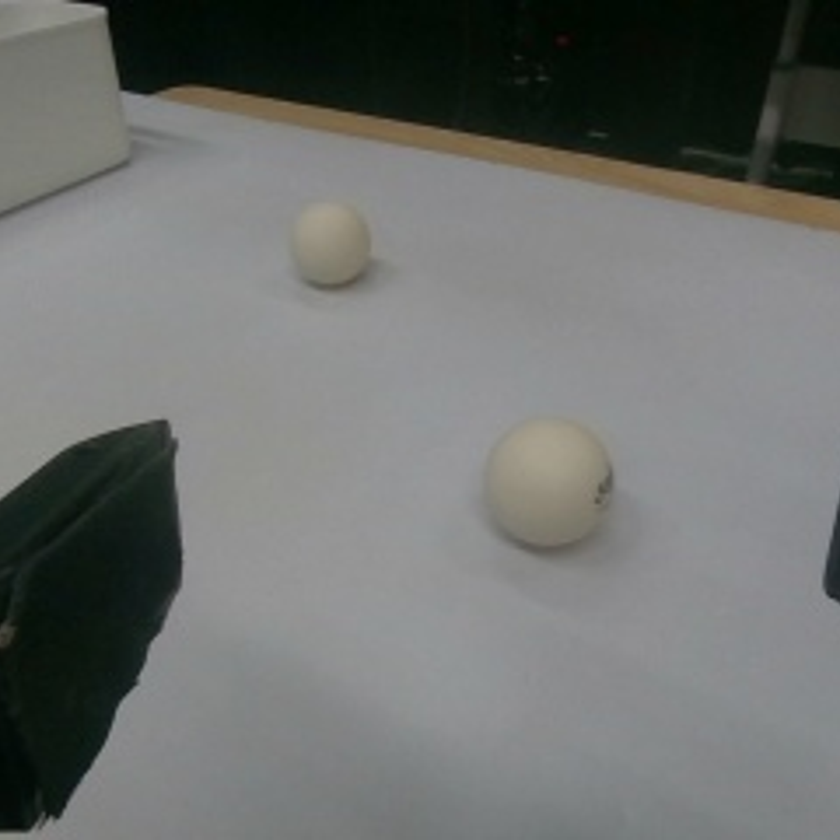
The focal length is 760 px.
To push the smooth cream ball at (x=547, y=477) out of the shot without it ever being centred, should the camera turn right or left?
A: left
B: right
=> A: left
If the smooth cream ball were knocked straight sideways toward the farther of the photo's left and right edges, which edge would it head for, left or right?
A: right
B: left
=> B: left
